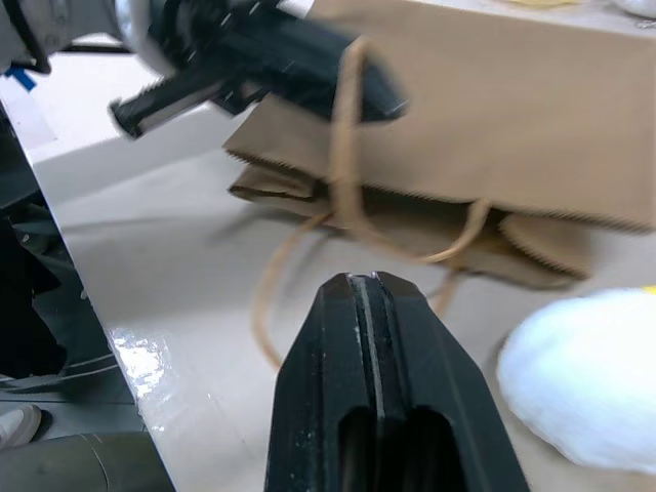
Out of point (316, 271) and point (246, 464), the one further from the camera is point (316, 271).
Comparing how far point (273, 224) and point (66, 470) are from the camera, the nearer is point (273, 224).
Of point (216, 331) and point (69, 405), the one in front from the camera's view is point (216, 331).
